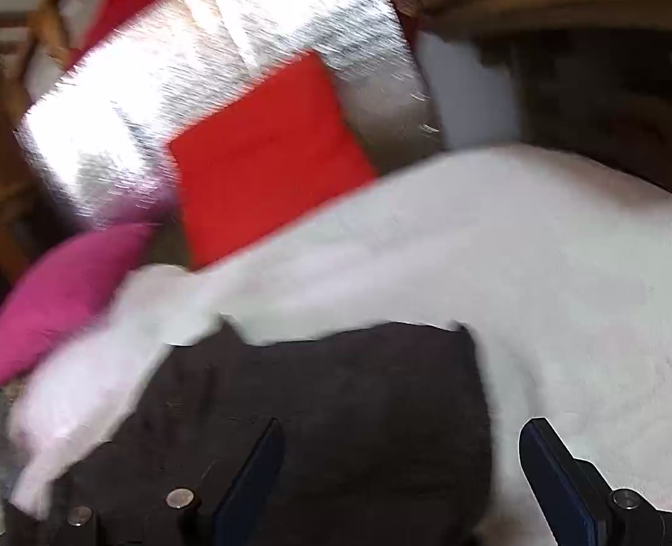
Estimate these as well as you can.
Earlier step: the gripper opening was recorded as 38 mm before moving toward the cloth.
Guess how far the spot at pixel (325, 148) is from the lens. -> 68.7 centimetres.
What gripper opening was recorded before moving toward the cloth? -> 38 mm
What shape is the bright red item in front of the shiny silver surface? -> Roughly square
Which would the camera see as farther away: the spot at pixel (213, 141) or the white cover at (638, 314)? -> The spot at pixel (213, 141).
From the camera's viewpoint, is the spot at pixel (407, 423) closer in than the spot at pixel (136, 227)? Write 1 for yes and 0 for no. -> 1
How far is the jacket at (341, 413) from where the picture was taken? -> 22.1 centimetres.
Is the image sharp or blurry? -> The image is rather blurry, especially toward the background.
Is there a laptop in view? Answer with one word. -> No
